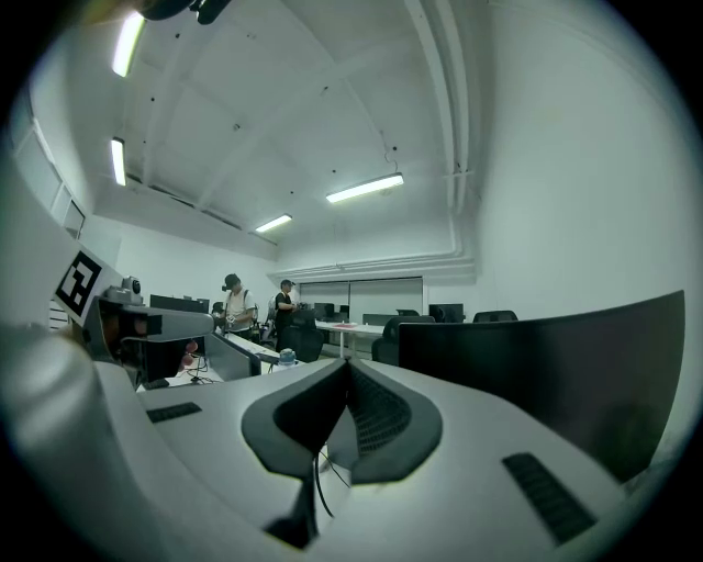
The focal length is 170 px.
> More than 500 centimetres between the camera and point (416,222)?
no
> Along the viewing direction, how far away is point (261,303), in centimeters? A rough figure will do.
It's 463 centimetres away.
> Please compare point (225,348) and point (377,131) and say which is nearer to the camera.
Closer: point (225,348)
> From where the camera is, is point (435,188) the more distant one compared to point (360,157)?
yes
> Give the depth of point (344,176) relative to the camera. [centimeters] A rough figure will do.
It's roughly 267 centimetres from the lens.
> Checking: how far is point (377,131) from point (435,188), in centimeters? A rough figure will do.
My estimate is 156 centimetres.
